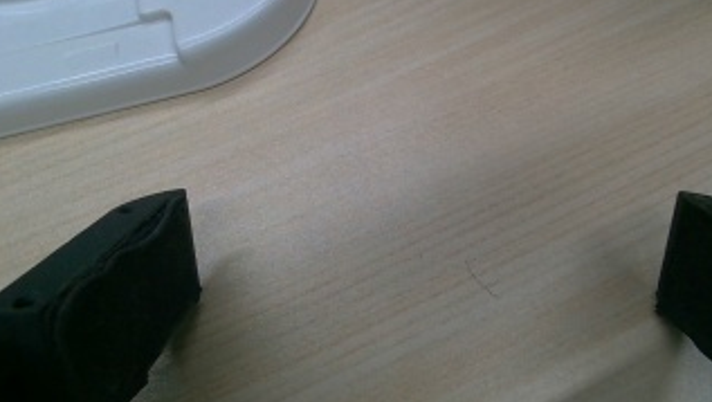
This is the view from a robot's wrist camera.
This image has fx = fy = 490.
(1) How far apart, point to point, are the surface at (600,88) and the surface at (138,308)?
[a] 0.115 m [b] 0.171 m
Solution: a
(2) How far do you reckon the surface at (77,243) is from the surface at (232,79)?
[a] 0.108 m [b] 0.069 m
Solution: b
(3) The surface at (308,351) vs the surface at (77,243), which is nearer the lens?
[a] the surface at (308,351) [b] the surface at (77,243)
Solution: b
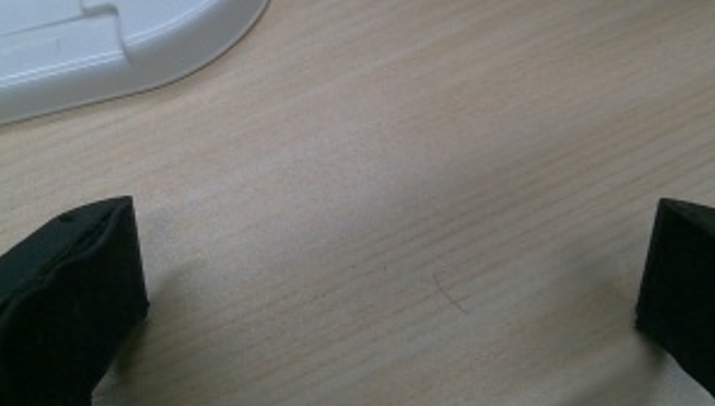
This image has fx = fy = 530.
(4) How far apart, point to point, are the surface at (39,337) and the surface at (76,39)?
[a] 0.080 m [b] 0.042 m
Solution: a
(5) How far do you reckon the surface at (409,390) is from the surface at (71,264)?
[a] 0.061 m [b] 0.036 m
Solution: a
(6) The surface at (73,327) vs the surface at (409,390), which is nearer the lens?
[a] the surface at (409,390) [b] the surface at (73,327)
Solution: b
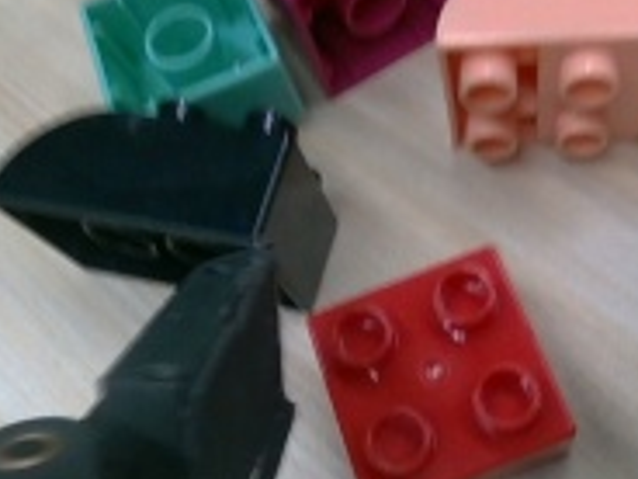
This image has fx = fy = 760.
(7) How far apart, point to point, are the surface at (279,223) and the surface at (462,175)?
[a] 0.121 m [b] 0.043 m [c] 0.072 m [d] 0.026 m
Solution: b
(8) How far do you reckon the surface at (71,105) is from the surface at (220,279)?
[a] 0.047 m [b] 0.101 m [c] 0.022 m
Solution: b
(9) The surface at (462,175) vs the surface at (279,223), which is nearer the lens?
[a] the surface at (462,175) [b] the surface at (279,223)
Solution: b
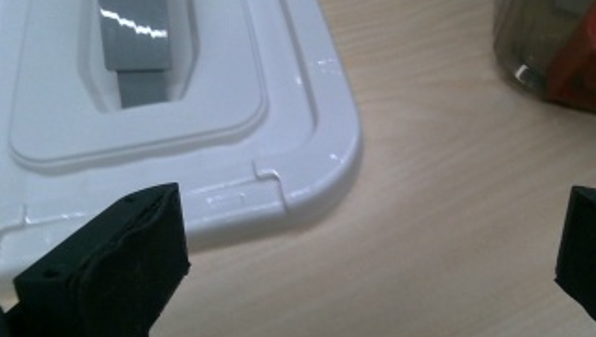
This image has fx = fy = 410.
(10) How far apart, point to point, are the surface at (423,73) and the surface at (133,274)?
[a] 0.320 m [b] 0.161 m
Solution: b
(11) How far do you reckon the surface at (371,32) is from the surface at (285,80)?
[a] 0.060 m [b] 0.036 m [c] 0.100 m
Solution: a
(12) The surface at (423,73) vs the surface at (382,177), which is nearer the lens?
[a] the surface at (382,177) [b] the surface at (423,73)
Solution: a
